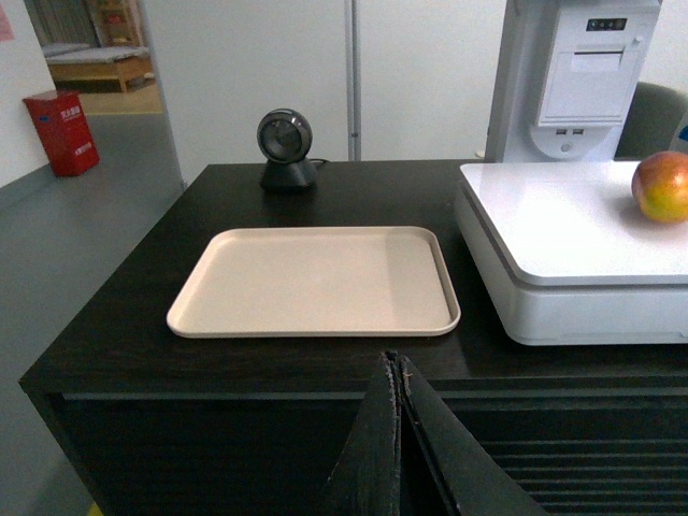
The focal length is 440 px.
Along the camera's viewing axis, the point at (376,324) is 445 millimeters out.
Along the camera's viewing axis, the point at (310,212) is 686 millimeters out.
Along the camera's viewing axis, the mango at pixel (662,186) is 407 millimeters out.
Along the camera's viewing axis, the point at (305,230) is 610 millimeters out.
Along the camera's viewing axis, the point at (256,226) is 651 millimeters out.
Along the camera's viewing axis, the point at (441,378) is 384 millimeters out.
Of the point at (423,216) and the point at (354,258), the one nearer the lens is the point at (354,258).
